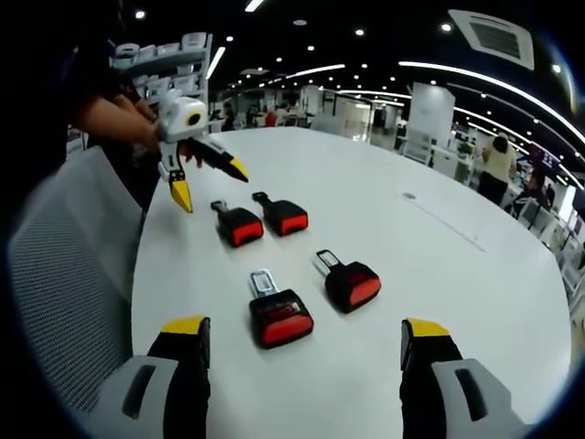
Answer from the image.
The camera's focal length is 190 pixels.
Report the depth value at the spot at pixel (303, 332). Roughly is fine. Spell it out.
one hundred fifty-six millimetres
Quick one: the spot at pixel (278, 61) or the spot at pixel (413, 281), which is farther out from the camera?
the spot at pixel (278, 61)
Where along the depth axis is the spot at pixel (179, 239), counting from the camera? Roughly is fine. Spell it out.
two hundred sixty-nine millimetres
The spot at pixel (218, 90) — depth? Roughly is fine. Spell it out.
four thousand seven hundred seventy-two millimetres
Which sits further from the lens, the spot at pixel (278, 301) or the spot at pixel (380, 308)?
the spot at pixel (380, 308)
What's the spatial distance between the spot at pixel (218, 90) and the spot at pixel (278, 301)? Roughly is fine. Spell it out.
six thousand nine hundred eighty-four millimetres
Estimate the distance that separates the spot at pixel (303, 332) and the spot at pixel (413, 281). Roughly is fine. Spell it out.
one hundred sixty-six millimetres
